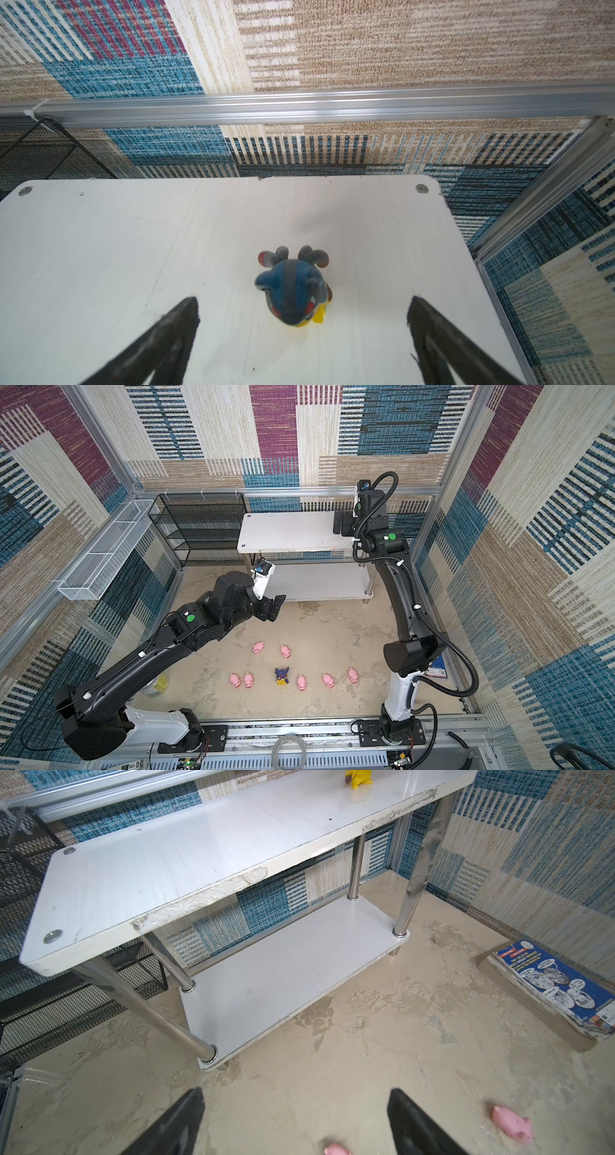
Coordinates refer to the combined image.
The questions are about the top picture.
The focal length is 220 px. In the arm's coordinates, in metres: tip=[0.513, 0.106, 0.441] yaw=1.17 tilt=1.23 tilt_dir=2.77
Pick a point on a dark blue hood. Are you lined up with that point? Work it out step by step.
Dark blue hood: at (292, 292)
Going straight down, the gripper lands at: (310, 348)
Offset right in the picture ≈ -0.006 m
Offset up in the picture ≈ 0.013 m
Picture right, in the arm's axes = (cos(yaw), sin(yaw)) = (cos(1.17), sin(1.17)) = (0.390, 0.921)
Picture up, in the arm's axes = (-sin(yaw), cos(yaw)) = (-0.921, 0.390)
Move = offset right · picture right + offset up · picture up = -0.006 · (0.390, 0.921) + 0.013 · (-0.921, 0.390) = (-0.014, 0.000) m
Goal = tip + move = (0.513, 0.106) + (-0.014, 0.000) = (0.499, 0.106) m
Length of the move = √((-0.014)² + 0.000²) = 0.014 m
Lined up (within 0.02 m)? 0.014 < 0.02, so yes
